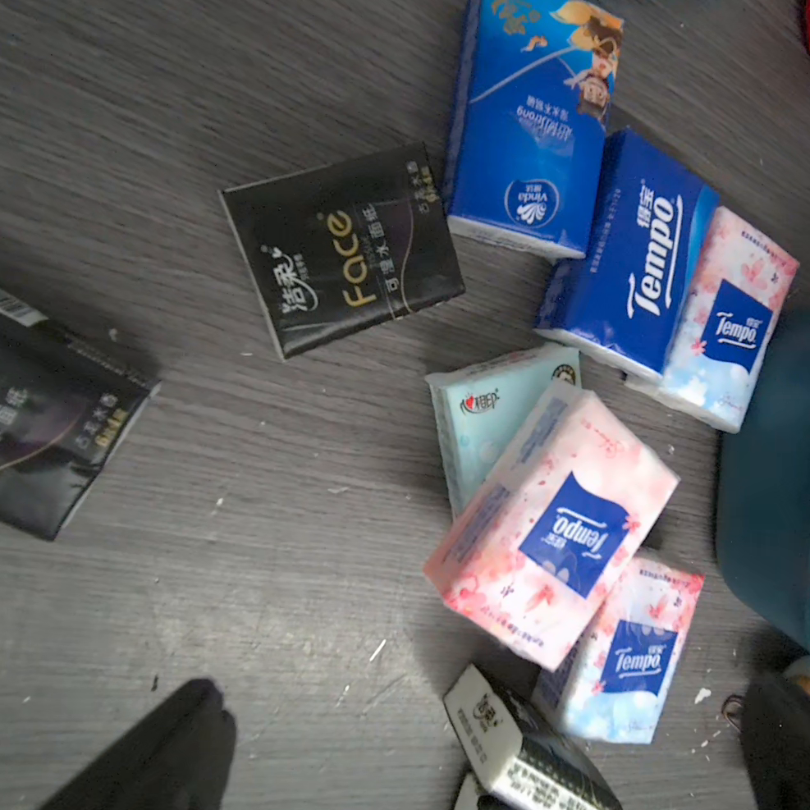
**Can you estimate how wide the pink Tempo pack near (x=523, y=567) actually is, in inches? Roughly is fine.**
3

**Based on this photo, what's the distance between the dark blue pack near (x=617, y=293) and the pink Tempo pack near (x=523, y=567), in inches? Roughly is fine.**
4

